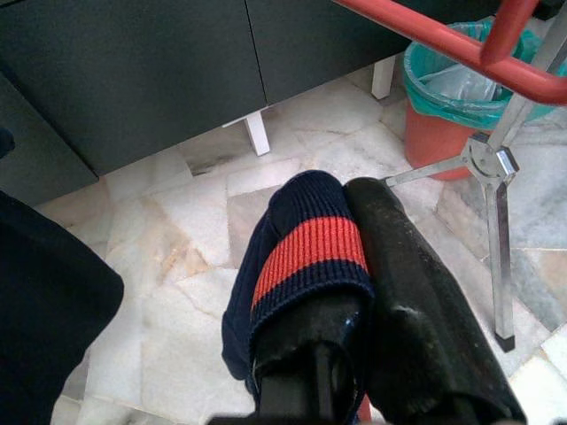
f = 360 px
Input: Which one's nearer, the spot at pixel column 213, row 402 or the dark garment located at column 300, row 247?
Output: Going with the dark garment located at column 300, row 247.
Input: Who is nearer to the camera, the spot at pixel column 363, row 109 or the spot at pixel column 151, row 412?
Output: The spot at pixel column 151, row 412, it seems.
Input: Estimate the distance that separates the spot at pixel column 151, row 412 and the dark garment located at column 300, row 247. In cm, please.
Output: Roughly 72.7 centimeters.
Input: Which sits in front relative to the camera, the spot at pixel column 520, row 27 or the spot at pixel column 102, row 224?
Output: The spot at pixel column 520, row 27 sits closer.
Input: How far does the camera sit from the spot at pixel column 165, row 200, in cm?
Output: The spot at pixel column 165, row 200 sits about 89.9 centimeters away.
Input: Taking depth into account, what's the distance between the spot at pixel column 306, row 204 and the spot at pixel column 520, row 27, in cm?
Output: roughly 19.2 centimeters
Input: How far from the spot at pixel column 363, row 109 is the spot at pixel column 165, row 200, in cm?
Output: My estimate is 57.3 centimeters.
